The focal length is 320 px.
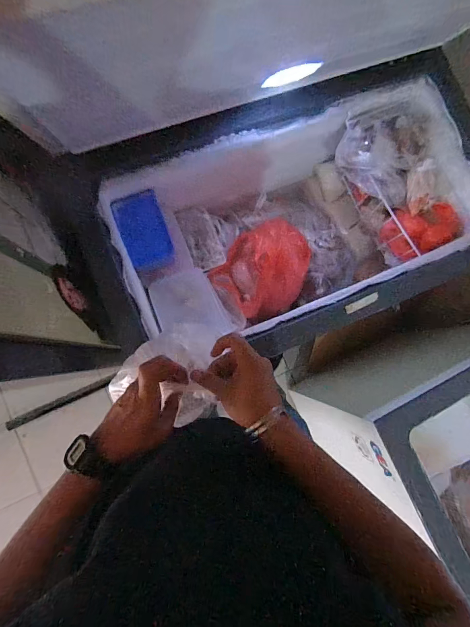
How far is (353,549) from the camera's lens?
1.277ft

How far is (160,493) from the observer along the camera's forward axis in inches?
17.03

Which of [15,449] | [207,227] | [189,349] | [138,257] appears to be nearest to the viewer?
[189,349]

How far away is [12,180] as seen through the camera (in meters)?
0.56

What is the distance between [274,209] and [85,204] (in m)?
0.64

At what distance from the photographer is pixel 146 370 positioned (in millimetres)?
380

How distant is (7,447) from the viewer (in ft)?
4.47

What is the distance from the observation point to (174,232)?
3.059 feet

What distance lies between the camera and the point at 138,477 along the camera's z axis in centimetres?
42.8

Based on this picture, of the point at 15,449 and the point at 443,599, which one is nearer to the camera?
the point at 443,599

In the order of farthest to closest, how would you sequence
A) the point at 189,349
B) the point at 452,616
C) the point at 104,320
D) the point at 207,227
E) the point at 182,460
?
the point at 207,227
the point at 104,320
the point at 189,349
the point at 182,460
the point at 452,616

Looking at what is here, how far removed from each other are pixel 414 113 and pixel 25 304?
1004 mm

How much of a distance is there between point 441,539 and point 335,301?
1.857 ft

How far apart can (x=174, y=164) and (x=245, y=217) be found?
0.32 metres

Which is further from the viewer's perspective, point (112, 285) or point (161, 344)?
point (112, 285)

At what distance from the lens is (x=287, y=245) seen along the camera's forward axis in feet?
3.16

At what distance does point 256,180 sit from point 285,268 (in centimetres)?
33.5

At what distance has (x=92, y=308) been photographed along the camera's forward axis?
0.71 m

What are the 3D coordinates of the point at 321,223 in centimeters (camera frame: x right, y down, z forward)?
(30.3, -31.5, 113.3)

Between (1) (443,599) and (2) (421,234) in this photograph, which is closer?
(1) (443,599)

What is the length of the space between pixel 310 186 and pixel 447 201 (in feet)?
1.40

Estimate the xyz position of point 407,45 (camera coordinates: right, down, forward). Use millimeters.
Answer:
(401, -624, 752)

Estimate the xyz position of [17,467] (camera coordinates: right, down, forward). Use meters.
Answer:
(-0.930, 0.658, 1.378)
